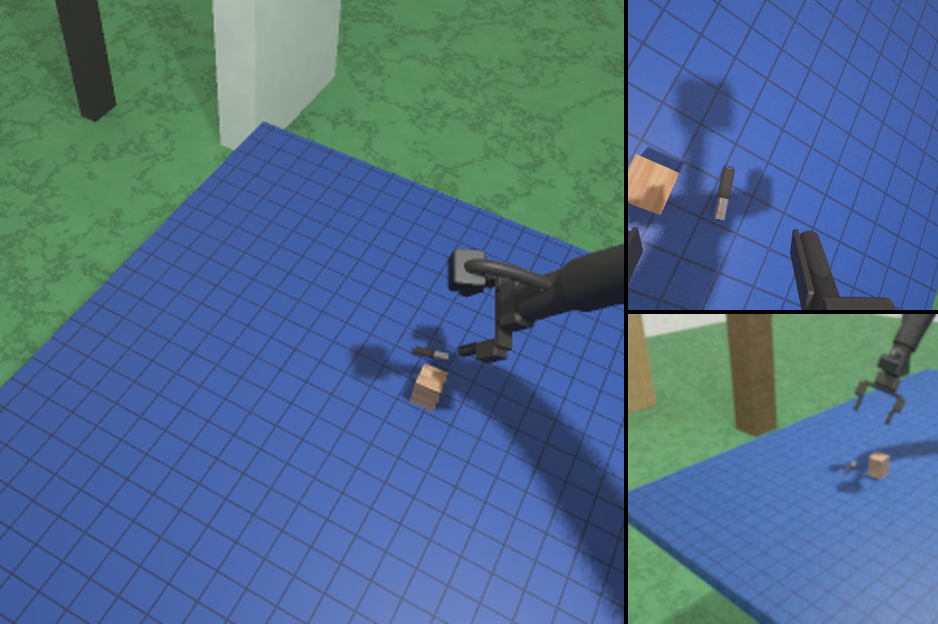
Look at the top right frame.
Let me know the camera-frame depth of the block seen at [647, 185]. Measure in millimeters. 162mm
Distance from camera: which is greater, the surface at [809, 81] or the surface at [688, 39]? the surface at [809, 81]
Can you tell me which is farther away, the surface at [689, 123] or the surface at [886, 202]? the surface at [886, 202]
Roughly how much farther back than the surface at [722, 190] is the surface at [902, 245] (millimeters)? 104mm
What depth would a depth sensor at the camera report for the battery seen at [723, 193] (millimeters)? 220mm
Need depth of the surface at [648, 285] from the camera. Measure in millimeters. 193mm
